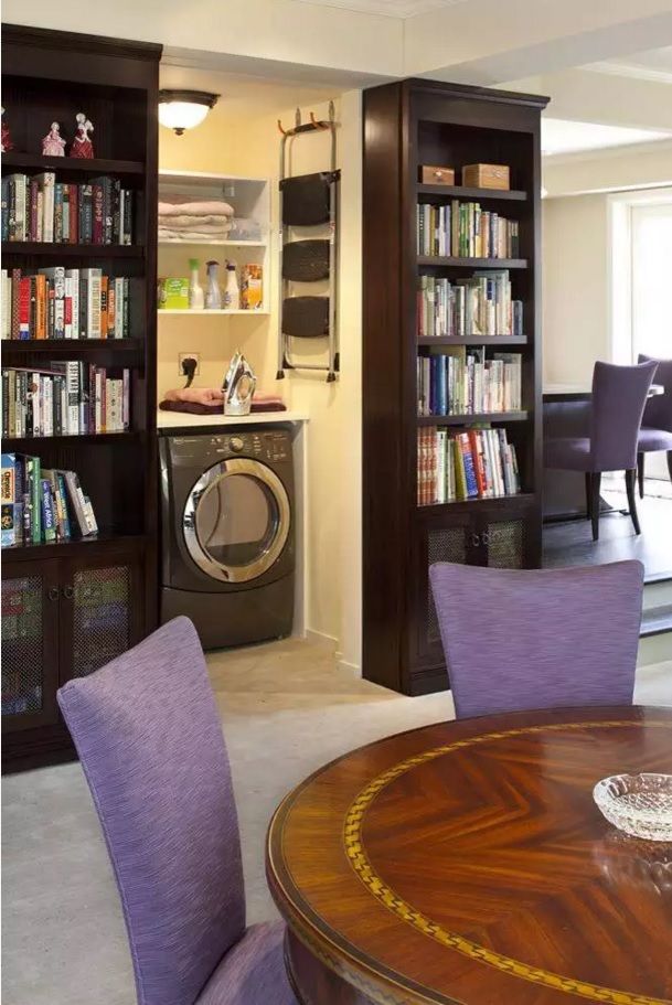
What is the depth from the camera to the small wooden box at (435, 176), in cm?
495.7
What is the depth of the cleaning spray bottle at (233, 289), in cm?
580.9
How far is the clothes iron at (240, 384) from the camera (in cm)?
548.0
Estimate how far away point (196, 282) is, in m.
5.781
